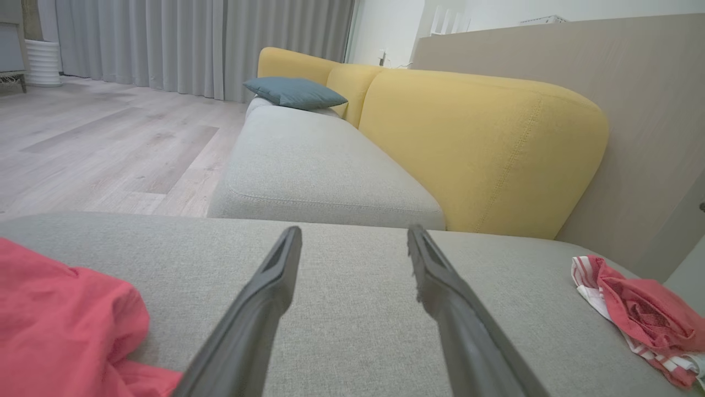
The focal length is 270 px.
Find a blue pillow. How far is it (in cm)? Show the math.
Location: (302, 94)
Edge pixels: (243, 84), (347, 101)
Size in the image = √((347 − 243)² + (101 − 84)²) = 105 px
Actual size ≈ 65.3 cm
Distance = focal length × actual size ÷ size in the image = 270 × 65.3 ÷ 105 = 167.9 cm
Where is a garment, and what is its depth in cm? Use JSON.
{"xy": [74, 317], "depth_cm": 15.2}
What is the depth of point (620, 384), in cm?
24.7
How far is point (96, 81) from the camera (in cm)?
268.1
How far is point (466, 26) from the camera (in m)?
1.545
